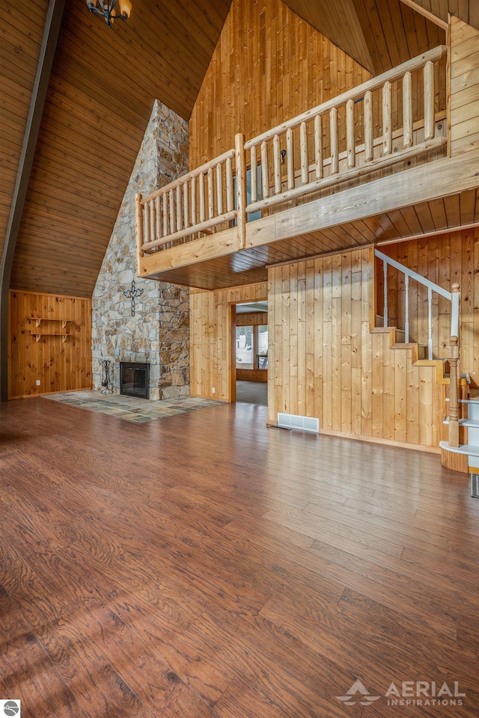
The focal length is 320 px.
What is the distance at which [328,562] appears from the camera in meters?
1.72

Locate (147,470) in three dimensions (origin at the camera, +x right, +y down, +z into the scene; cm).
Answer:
(-85, 104, 302)

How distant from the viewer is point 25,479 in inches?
111

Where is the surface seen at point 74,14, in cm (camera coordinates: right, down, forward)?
(-252, -527, 495)

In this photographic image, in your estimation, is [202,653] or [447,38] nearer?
[202,653]

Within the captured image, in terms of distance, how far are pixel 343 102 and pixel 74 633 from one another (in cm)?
411

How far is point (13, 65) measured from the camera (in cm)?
472

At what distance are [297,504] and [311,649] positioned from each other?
1119mm

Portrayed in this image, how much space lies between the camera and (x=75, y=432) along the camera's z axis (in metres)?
4.32

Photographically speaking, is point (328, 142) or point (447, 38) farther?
point (328, 142)

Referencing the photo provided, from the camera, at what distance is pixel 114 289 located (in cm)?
750

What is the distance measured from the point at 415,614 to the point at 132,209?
770 centimetres

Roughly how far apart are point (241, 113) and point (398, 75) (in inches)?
169

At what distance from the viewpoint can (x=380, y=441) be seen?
3732 mm

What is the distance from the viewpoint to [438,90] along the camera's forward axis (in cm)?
390

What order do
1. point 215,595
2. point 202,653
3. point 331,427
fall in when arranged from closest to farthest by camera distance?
point 202,653
point 215,595
point 331,427

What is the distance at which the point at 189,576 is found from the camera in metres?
1.62

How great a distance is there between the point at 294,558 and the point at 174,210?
4.83 meters

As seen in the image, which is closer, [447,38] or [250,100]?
[447,38]

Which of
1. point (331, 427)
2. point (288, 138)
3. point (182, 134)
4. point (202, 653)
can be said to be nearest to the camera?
point (202, 653)

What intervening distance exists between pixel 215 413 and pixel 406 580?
3.99 metres

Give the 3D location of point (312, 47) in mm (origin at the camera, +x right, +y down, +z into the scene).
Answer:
(1130, -4828, 5016)

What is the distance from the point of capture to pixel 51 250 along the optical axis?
696 centimetres
